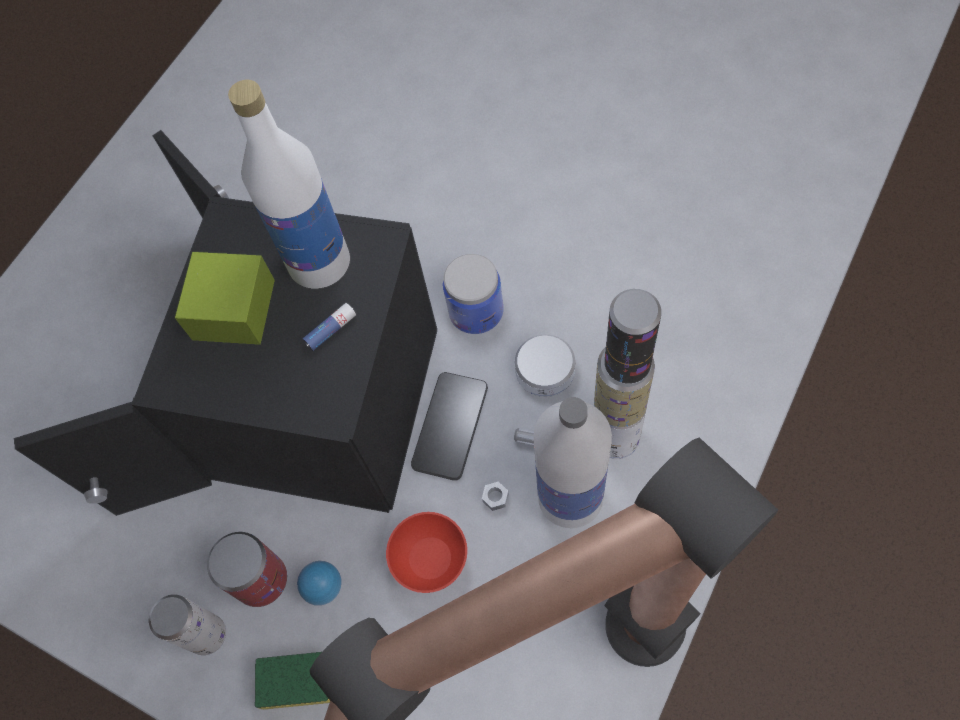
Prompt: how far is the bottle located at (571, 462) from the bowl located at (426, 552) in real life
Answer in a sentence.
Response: As the crow flies, the bowl located at (426, 552) to the bottle located at (571, 462) is 311 mm.

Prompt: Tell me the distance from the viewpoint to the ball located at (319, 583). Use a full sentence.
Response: The camera's distance to the ball located at (319, 583) comes out to 1215 mm.

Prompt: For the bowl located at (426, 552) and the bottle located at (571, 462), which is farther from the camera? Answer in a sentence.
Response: Between the bottle located at (571, 462) and the bowl located at (426, 552), the one that lies farther from the camera is the bowl.

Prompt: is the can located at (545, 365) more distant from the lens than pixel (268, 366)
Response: Yes.

